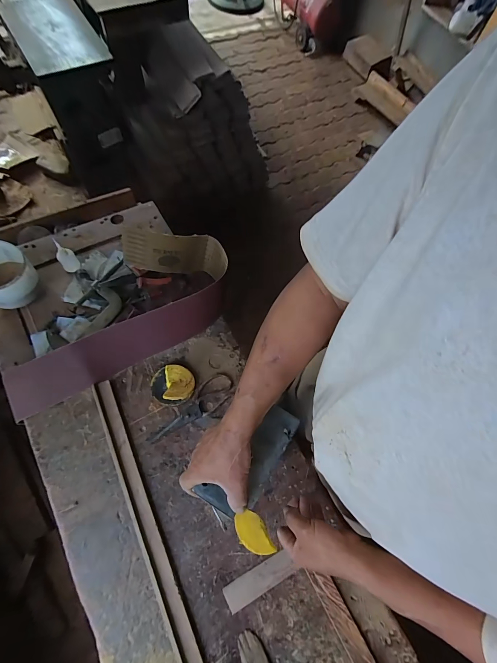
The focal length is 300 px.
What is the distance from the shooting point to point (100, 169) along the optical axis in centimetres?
146.6

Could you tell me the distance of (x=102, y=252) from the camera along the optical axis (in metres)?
0.80

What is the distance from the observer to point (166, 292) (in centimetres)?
75.5

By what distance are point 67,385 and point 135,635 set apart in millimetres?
473

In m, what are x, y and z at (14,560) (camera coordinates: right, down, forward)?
(-0.819, 0.810, 0.967)

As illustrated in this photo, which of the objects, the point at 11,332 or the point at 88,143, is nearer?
the point at 11,332

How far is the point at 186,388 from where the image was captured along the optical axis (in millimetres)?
626

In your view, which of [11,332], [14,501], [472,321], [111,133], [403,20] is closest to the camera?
[472,321]

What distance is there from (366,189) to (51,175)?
6.916ft

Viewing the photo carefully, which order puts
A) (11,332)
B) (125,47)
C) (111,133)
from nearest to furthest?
(11,332)
(125,47)
(111,133)

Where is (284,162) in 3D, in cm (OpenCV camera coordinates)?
(22.7, -101.2, 199.3)

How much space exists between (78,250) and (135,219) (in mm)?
162

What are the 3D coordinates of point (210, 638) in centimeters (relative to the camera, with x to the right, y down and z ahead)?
(-6.3, 52.3, 44.8)

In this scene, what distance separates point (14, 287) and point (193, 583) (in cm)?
68.1

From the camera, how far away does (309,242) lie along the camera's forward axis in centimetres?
34.0

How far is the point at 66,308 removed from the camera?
715 mm

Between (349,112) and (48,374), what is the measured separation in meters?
2.54

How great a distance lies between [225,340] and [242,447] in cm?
34.8

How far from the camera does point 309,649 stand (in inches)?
17.70

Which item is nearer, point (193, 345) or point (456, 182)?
point (456, 182)

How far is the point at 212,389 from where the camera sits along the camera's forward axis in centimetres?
64.6

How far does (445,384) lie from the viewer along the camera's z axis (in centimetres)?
20.3

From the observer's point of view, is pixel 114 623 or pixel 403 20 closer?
pixel 114 623
